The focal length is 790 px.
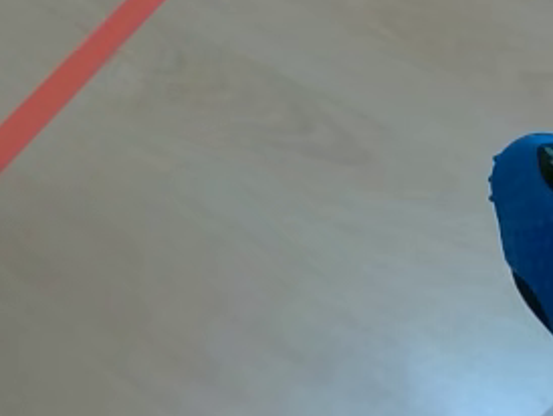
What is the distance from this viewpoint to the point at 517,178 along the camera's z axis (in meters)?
0.11

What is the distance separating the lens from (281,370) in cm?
35.0

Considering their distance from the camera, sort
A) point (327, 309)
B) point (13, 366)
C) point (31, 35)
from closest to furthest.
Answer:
1. point (13, 366)
2. point (327, 309)
3. point (31, 35)

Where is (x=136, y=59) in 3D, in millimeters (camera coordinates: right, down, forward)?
(-80, -84, 442)

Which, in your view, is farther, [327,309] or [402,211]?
[402,211]

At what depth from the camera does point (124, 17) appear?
1.504ft

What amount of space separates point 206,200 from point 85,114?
0.278ft

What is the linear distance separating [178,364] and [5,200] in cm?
12.0

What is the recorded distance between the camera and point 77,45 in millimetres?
444

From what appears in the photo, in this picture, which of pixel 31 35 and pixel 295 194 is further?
pixel 31 35

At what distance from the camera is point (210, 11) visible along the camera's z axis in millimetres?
468

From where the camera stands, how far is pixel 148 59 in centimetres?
44.2

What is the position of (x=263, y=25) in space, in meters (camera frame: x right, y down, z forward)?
(-0.008, -0.109, 0.465)

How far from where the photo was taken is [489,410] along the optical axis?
350 mm

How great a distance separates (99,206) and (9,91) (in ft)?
0.30

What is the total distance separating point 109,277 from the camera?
1.200 feet

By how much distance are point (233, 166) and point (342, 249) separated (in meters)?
0.07

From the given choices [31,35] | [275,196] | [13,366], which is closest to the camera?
[13,366]

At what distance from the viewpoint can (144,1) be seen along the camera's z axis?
468 millimetres

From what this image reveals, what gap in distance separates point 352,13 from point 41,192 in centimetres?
21.7

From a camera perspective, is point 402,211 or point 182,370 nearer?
point 182,370

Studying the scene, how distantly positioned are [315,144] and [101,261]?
0.13 m

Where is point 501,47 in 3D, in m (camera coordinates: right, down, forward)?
(0.135, -0.097, 0.473)
